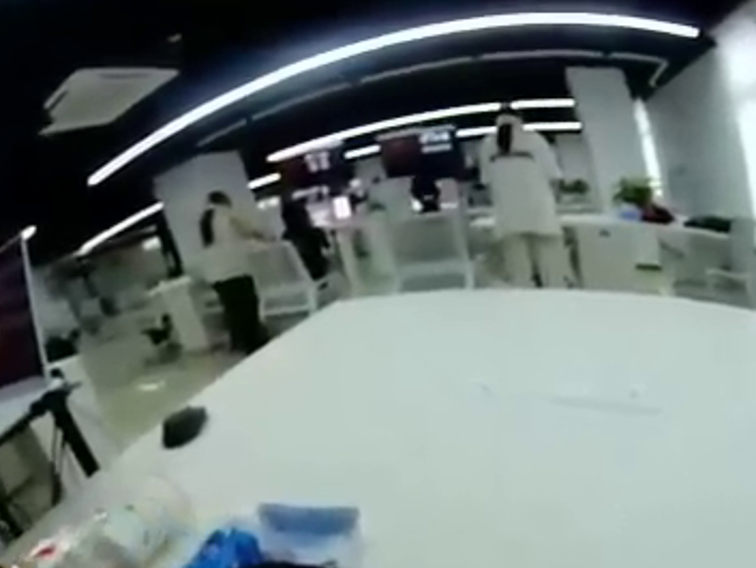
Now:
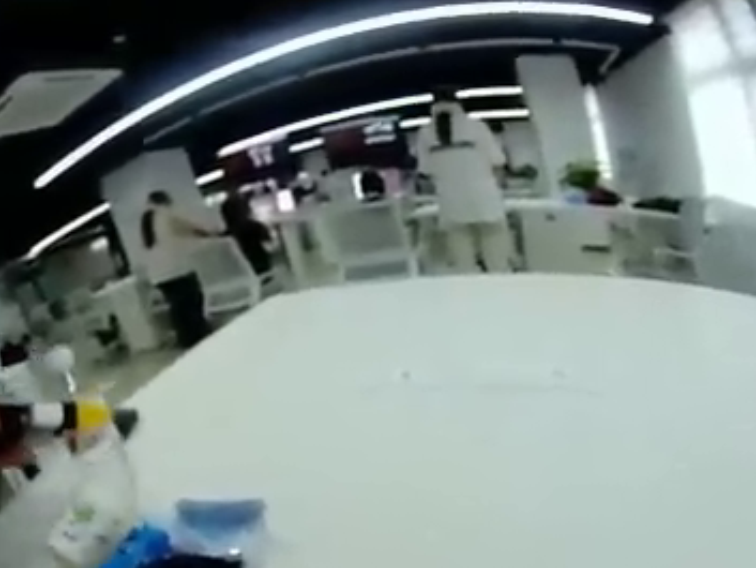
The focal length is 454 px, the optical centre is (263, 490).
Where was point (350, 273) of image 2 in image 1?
[406, 282]
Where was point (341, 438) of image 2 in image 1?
[426, 448]
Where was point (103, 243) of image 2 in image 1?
[156, 242]
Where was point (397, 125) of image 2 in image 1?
[453, 134]
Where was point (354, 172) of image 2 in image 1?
[407, 181]
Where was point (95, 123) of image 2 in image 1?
[149, 122]
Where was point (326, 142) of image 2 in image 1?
[383, 149]
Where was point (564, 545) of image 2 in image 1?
[649, 566]
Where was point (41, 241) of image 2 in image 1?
[93, 238]
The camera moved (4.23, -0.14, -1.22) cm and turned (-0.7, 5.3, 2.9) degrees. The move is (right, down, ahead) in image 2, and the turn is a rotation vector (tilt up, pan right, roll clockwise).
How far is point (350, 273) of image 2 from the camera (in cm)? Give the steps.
In image 1: (406, 282)
Lens distortion: too large to triangulate
Depth by eye ~ 241.2 cm
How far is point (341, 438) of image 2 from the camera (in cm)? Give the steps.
In image 1: (426, 448)
Lens distortion: too large to triangulate
Depth by eye ~ 47.7 cm
